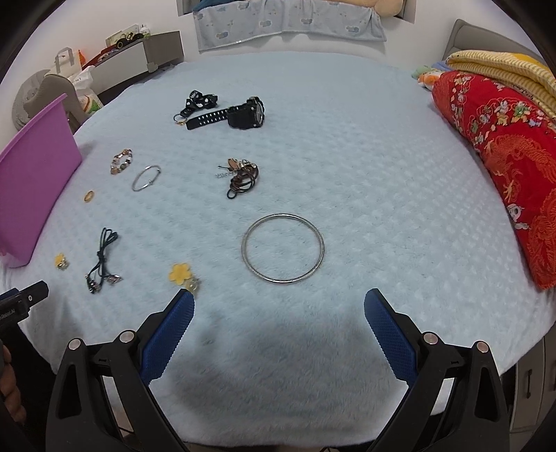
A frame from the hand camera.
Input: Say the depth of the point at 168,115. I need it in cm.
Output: It's 38.1 cm away.
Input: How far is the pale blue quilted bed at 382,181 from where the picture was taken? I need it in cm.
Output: Roughly 23.8 cm.
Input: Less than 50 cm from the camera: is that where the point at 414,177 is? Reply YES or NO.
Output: YES
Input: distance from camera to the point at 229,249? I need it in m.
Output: It's 0.187 m away.
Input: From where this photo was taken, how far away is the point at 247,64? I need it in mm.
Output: I'd estimate 651 mm.
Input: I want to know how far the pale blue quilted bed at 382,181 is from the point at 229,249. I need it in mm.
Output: Around 198 mm, point to point.
